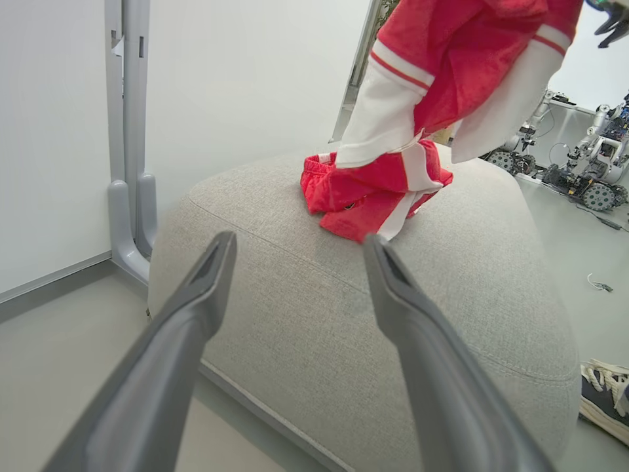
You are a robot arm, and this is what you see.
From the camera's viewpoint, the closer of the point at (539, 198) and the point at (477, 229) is the point at (477, 229).
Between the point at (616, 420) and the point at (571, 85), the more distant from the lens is the point at (571, 85).
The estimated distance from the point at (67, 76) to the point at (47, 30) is 0.065 metres.
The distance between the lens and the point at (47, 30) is 0.398 metres.
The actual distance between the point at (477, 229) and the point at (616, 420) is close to 0.581 metres.
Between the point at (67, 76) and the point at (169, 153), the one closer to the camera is the point at (67, 76).
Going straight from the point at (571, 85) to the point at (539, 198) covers 1.257 metres.
